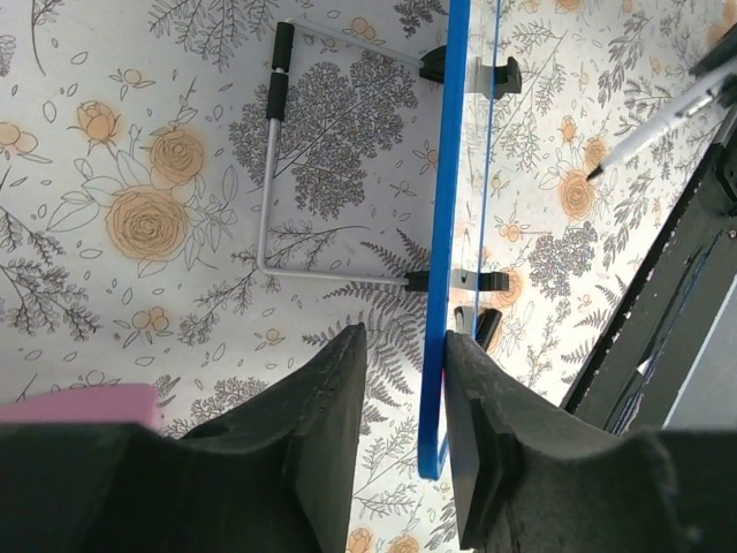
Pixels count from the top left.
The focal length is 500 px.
> Q: distance between the point at (481, 440) and the whiteboard at (441, 232), in cm?
Approximately 7 cm
> From this vantage point, how far off is the point at (496, 221), in cm?
Approximately 37 cm
> Is the point at (481, 440) further away from the camera than the point at (437, 339)?
No
> Is the point at (714, 264) at less than 77 cm from the camera?
Yes
> How far is the point at (437, 282) from where the picture was taken, in cm?
Approximately 13 cm
